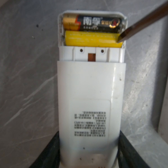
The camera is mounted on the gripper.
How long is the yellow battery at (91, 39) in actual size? 3.7 cm
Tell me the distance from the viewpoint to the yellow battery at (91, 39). 6.9 cm
